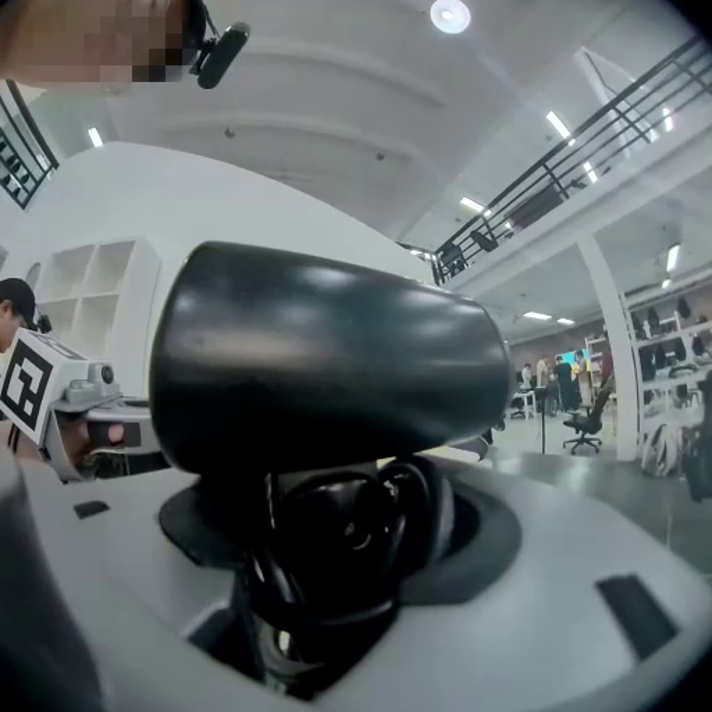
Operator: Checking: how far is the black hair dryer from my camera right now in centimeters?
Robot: Roughly 6.1 cm.
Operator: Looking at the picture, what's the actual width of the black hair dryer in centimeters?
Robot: Roughly 7.4 cm.
